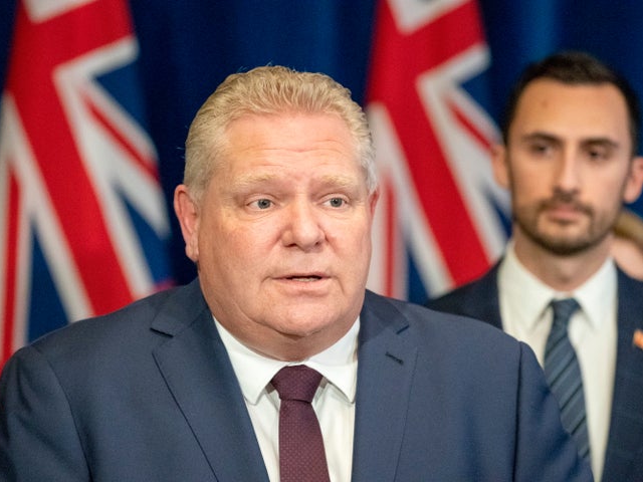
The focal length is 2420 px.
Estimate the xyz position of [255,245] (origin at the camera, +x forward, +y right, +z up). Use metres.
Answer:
(4.03, -0.11, -0.01)

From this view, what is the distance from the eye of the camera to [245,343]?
169 inches

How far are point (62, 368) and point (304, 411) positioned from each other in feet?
1.38

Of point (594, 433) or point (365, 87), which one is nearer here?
point (594, 433)

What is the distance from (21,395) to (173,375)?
27 centimetres

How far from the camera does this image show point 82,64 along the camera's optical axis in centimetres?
679

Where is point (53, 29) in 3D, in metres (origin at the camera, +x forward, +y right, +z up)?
(6.72, -0.74, 0.59)

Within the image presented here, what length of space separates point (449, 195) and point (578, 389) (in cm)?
170

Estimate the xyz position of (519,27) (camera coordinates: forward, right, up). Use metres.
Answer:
(7.55, 0.62, 0.67)

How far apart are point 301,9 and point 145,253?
2.85 ft

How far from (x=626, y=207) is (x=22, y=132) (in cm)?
227

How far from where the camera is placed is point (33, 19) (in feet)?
22.0

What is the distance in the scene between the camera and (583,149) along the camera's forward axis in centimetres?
628

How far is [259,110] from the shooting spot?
13.6 ft

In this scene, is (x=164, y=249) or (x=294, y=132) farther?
(x=164, y=249)

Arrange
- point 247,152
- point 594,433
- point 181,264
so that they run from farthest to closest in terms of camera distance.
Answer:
point 181,264 → point 594,433 → point 247,152

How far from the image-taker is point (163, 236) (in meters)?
6.87

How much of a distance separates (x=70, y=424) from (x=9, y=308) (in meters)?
2.73

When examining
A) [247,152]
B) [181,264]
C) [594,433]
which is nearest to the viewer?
[247,152]

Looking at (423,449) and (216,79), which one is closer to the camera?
(423,449)

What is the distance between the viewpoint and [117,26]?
6.75 meters

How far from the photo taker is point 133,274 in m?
6.82

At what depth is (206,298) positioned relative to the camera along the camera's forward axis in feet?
14.4
